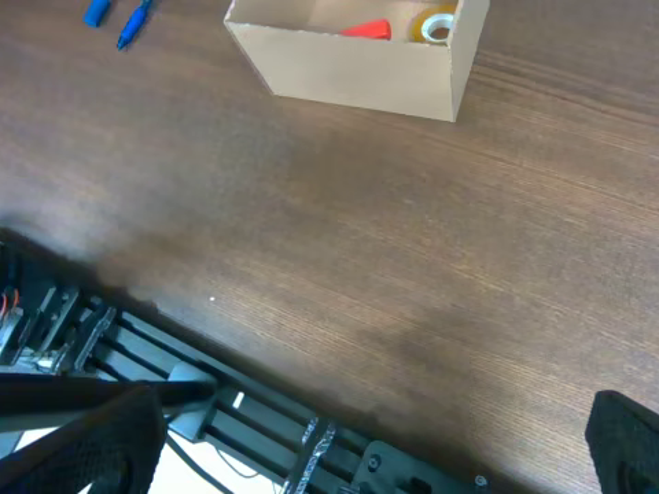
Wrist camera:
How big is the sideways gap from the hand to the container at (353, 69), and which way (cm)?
Left by 2.2 cm.
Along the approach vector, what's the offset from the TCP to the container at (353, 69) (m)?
0.324 m.
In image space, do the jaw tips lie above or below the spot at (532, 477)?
Above.
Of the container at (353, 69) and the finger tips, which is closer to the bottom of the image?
The finger tips.
